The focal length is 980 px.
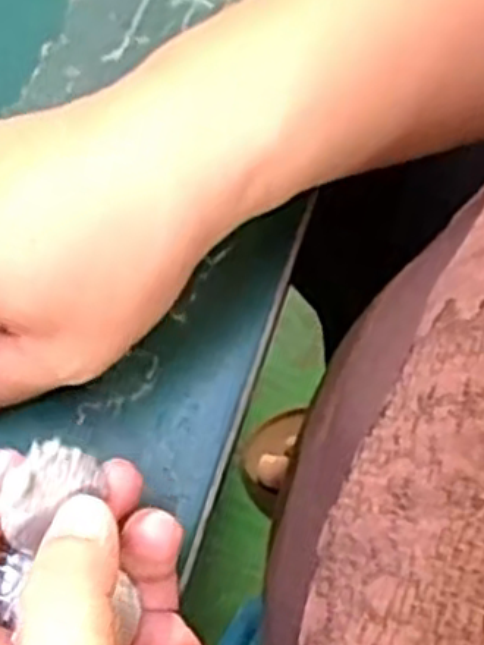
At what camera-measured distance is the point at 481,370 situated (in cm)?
20.9

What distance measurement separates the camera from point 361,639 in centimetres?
21.1

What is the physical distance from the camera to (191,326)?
0.988 ft

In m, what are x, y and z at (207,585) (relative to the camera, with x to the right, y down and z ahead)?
(-0.036, 0.278, 1.013)

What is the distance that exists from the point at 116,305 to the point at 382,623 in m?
0.099

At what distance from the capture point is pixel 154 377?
0.296 metres

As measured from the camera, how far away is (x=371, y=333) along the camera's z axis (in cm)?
35.1

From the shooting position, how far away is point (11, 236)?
0.228 meters

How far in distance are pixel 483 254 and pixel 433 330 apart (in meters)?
0.021

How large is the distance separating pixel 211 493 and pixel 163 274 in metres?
0.074

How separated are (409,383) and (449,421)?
0.081 feet

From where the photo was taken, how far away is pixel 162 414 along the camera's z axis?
292 millimetres

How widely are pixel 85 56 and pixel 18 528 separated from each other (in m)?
0.163

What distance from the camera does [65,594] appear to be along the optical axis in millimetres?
211

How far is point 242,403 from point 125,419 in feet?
0.117

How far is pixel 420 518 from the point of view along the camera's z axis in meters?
0.208

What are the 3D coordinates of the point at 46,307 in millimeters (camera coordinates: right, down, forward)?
(-47, -3, 236)

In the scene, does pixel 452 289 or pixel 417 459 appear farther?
pixel 452 289

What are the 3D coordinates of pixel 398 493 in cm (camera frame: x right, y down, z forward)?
(3.4, 3.8, 21.4)
